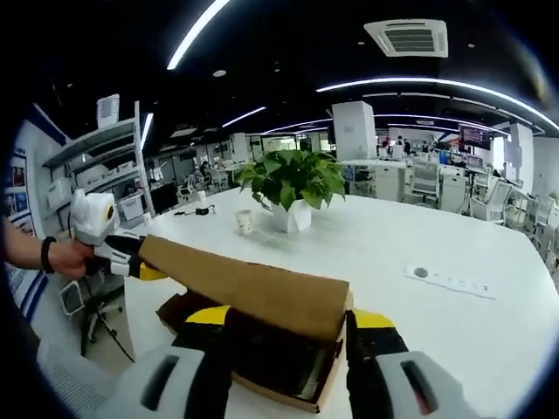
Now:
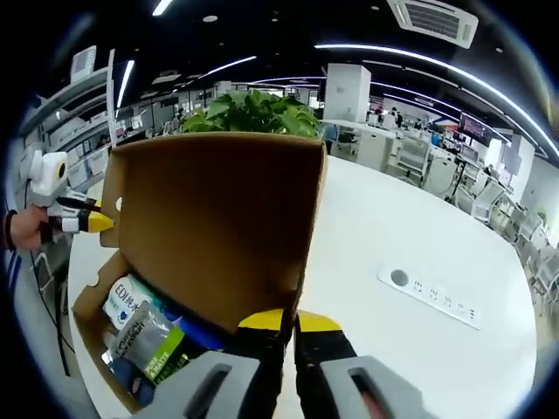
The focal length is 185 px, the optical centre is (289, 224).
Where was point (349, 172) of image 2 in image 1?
[371, 206]
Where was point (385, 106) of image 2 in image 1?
[391, 136]
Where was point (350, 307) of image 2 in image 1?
[388, 295]
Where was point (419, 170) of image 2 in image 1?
[433, 193]
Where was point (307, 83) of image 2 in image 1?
[315, 127]
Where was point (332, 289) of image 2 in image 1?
[373, 285]
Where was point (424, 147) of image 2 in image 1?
[433, 168]
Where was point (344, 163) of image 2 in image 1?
[365, 200]
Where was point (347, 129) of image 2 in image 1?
[361, 168]
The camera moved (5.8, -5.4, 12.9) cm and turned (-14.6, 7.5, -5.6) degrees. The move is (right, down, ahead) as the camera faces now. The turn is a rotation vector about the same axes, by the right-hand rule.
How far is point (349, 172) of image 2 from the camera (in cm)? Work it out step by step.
Same point in image 1: (371, 206)
Lens distortion: too large to triangulate
Depth ~ 72.9 cm
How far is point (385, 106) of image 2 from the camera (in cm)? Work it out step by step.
Same point in image 1: (391, 136)
Lens distortion: too large to triangulate
Depth ~ 465.6 cm
